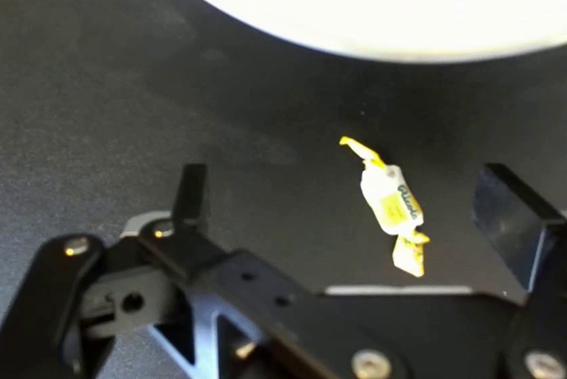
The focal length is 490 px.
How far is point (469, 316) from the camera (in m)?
0.090
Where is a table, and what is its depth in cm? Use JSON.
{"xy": [22, 130], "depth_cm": 19.4}
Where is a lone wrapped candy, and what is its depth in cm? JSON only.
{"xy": [393, 200], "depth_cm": 17.0}
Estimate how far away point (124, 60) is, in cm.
18.3
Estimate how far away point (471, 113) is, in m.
0.175
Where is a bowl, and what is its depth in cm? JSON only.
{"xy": [391, 22], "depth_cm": 10.6}
